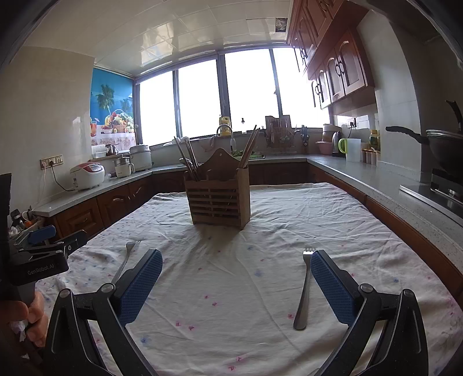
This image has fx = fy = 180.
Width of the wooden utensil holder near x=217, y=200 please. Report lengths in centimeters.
15.9 centimeters.
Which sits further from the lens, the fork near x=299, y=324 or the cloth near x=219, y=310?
The cloth.
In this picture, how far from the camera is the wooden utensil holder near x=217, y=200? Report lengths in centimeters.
41.1 centimeters.
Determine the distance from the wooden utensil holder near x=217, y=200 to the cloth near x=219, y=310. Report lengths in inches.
10.2 inches.
